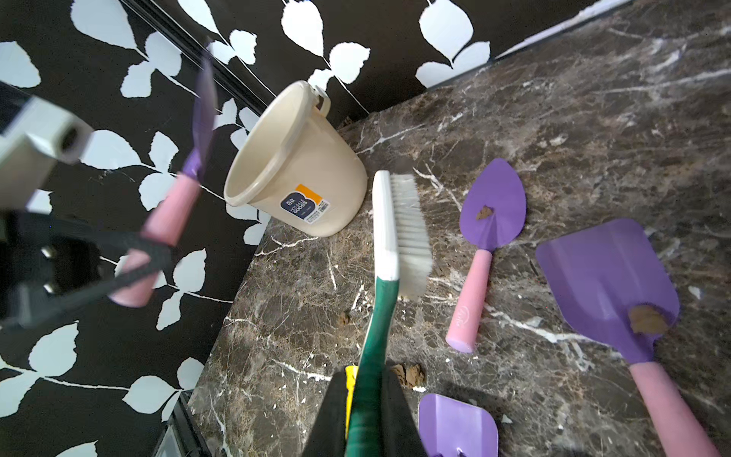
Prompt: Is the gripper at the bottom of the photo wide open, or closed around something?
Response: It is closed around the handle of a brush.

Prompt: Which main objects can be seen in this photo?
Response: Bucket, brush, purple and pink hand tools

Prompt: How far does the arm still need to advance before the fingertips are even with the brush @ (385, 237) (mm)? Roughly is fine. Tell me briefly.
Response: Approximately 55mm.

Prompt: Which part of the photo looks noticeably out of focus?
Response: The left edge

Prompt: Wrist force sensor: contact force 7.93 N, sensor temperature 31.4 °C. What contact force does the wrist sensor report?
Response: The wrist sensor reports a contact force of 7.93 N.

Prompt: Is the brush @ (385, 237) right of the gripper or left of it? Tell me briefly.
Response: Right!

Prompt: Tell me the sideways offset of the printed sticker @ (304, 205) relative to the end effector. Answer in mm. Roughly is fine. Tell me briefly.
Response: Roughly 95mm to the left for the printed sticker @ (304, 205).

